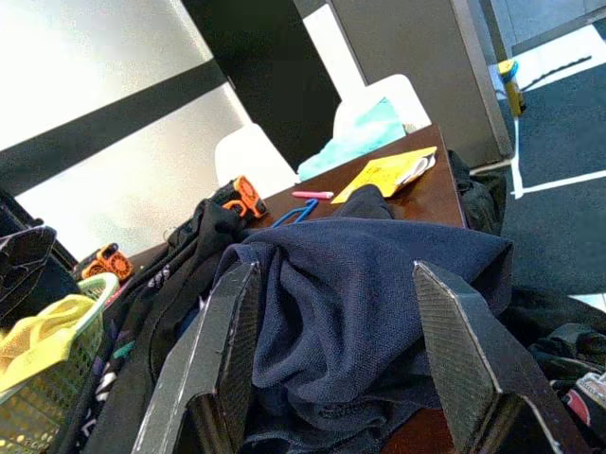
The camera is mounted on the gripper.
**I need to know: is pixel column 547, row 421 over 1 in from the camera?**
yep

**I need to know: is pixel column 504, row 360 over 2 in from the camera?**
yep

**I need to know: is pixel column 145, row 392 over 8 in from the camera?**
yep

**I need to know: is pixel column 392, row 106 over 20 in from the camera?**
yep

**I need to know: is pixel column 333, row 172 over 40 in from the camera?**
nope

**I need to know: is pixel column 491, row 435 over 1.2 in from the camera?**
yep

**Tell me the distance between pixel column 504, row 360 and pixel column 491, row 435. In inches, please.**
0.5 in

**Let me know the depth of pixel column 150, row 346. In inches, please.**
11.3 in

